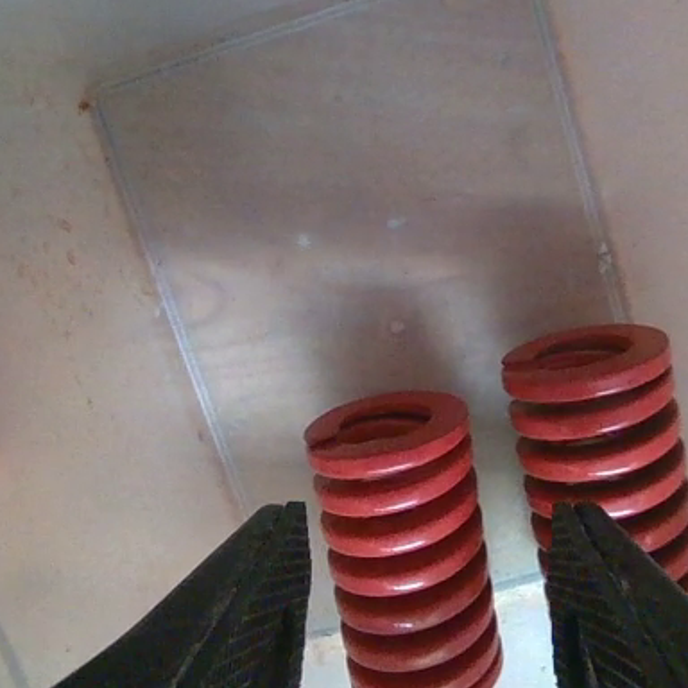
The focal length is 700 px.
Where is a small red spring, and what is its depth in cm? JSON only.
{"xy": [391, 457], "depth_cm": 11.2}
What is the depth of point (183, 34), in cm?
13.3
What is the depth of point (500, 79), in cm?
13.3
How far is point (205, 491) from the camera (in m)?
0.149
